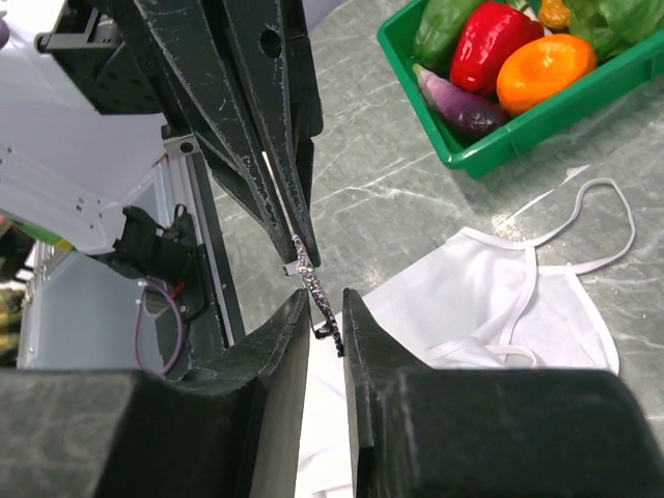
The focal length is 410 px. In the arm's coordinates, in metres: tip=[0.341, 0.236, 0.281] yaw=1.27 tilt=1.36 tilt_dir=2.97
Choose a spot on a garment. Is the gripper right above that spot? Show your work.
Garment: pixel (488, 280)
Where the gripper would land: (496, 380)
Error right in the image ≈ 0.008 m
Error up in the image ≈ 0.090 m
Image right, in the arm's axes = (cos(yaw), sin(yaw)) = (cos(1.27), sin(1.27)) = (0.296, 0.955)
Image up, in the arm's axes = (-sin(yaw), cos(yaw)) = (-0.955, 0.296)
Move = error right · image right + error up · image up = 0.008 · (0.296, 0.955) + 0.090 · (-0.955, 0.296) = (-0.084, 0.034) m
Goal = tip + move = (0.341, 0.236) + (-0.084, 0.034) = (0.257, 0.270) m
Distance to move = √((-0.084)² + 0.034²) = 0.091 m
Lined up (within 0.02 m)? 0.091 ≥ 0.02, so no
